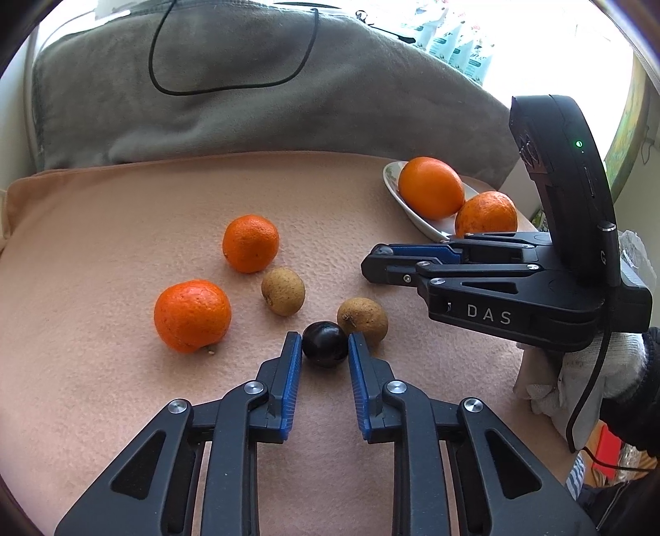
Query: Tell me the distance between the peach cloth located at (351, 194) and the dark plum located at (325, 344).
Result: Best guess: 18.4 centimeters.
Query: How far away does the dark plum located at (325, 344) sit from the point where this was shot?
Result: About 11.6 centimeters.
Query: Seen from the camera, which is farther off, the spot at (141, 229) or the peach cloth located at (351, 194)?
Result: The peach cloth located at (351, 194), I'd say.
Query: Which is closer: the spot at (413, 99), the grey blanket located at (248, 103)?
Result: The grey blanket located at (248, 103) is nearer the lens.
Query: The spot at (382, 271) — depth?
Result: It's 16.0 centimeters away.
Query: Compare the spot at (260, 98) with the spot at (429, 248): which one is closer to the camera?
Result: The spot at (429, 248) is closer to the camera.
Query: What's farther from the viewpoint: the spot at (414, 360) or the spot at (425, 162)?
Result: The more distant is the spot at (425, 162).
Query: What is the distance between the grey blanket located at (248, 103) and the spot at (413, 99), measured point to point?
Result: It comes to 20.4 centimeters.
